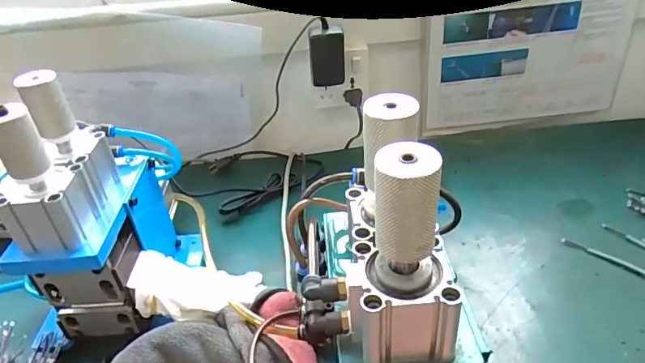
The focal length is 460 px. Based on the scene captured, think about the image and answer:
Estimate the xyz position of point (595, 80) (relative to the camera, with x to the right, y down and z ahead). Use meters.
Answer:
(0.421, -0.155, 0.714)

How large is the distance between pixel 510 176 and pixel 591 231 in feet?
0.430

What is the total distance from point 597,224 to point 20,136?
60.5 centimetres

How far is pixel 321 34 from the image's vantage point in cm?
60.7

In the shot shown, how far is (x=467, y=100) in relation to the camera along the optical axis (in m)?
0.721

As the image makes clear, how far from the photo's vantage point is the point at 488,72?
69.3 cm

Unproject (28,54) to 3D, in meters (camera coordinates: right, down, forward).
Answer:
(-0.390, -0.168, 0.615)

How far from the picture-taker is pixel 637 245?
0.528m

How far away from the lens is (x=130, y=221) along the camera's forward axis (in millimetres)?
433

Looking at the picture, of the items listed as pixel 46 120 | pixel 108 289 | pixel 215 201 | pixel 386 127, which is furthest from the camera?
pixel 215 201

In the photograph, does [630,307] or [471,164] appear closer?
[630,307]

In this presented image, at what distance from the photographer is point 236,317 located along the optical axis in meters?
0.441

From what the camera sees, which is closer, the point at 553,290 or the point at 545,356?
the point at 545,356

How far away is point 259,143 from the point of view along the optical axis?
0.738 meters

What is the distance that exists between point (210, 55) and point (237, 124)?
116mm

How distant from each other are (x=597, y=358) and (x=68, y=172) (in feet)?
1.622

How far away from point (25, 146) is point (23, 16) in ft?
1.195

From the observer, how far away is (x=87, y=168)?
15.51 inches

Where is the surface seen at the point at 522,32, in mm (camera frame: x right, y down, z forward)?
(284, -212, 658)

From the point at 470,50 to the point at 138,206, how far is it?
49.7 centimetres

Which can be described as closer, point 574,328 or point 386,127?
point 386,127

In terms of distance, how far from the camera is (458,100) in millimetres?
717

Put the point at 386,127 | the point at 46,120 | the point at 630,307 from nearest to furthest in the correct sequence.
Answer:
the point at 386,127 < the point at 46,120 < the point at 630,307
